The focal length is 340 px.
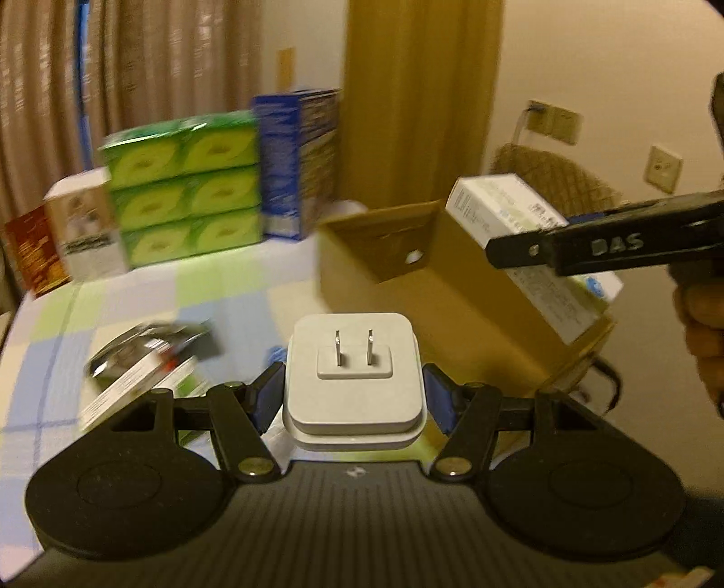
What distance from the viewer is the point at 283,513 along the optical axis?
0.155 feet

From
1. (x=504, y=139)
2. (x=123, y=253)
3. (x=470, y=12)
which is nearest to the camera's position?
(x=123, y=253)

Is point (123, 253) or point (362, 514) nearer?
point (362, 514)

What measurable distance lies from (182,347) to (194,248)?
0.26 metres

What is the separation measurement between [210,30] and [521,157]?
4.143ft

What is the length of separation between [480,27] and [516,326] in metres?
0.84

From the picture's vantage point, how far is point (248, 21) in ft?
3.54

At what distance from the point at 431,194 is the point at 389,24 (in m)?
0.51

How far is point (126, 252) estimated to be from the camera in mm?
513

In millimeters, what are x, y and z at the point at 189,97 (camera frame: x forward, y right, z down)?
(1126, -697, -796)

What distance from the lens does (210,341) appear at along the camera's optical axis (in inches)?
16.75

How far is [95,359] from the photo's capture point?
0.995 feet

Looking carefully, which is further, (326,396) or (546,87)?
(546,87)

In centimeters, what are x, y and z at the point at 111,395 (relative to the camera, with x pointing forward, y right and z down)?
(28.0, -26.4, 11.6)

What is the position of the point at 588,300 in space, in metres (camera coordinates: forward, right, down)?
(0.146, 0.121, 0.007)

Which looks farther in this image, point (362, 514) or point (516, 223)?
point (516, 223)

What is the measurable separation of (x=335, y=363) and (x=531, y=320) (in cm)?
37.3

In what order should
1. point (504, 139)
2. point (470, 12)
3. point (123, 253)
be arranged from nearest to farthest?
1. point (123, 253)
2. point (470, 12)
3. point (504, 139)

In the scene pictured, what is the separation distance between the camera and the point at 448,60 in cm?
72.8

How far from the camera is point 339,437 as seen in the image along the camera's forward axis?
12.2 cm

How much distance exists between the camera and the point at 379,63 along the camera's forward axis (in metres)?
0.66

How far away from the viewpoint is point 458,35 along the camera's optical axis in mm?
690

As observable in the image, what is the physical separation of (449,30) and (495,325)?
0.76m
